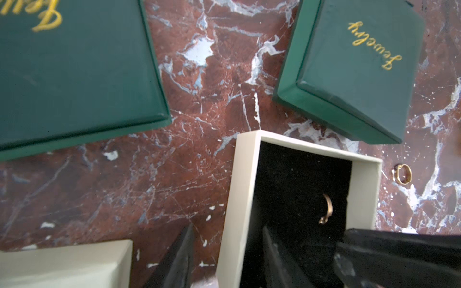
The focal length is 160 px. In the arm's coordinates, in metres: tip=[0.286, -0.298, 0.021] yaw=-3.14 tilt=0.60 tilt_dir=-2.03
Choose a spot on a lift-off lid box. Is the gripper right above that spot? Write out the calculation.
Lift-off lid box: pixel (245, 189)
Spot straight below the gripper: (229, 235)
Offset right in the image ≈ 0.003 m
Offset up in the image ≈ 0.028 m
Image right, in the arm's axes = (cos(yaw), sin(yaw)) = (cos(-3.14), sin(-3.14)) = (-1.000, -0.002)
Image up, in the arm's axes = (-sin(yaw), cos(yaw)) = (0.002, -1.000)
Move = offset right × image right + offset up × image up = 0.003 × (-1.000, -0.002) + 0.028 × (0.002, -1.000) = (-0.003, -0.028) m
New position = tip + move = (0.286, -0.298) + (-0.003, -0.028) = (0.283, -0.326) m
Distance to move = √((-0.003)² + (-0.028)²) = 0.028 m
Lined up (within 0.02 m)? 0.028 ≥ 0.02, so no
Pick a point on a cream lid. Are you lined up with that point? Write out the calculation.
Cream lid: pixel (62, 264)
Spot straight below the gripper: (229, 235)
Offset right in the image ≈ -0.078 m
Offset up in the image ≈ -0.001 m
Image right, in the arm's axes = (cos(yaw), sin(yaw)) = (cos(-3.14), sin(-3.14)) = (-1.000, -0.002)
Image up, in the arm's axes = (-sin(yaw), cos(yaw)) = (0.002, -1.000)
Move = offset right × image right + offset up × image up = -0.078 × (-1.000, -0.002) + (-0.001) × (0.002, -1.000) = (0.078, 0.001) m
New position = tip + move = (0.286, -0.298) + (0.078, 0.001) = (0.364, -0.297) m
Distance to move = √(0.078² + 0.001²) = 0.078 m
Lined up (within 0.02 m)? 0.078 ≥ 0.02, so no
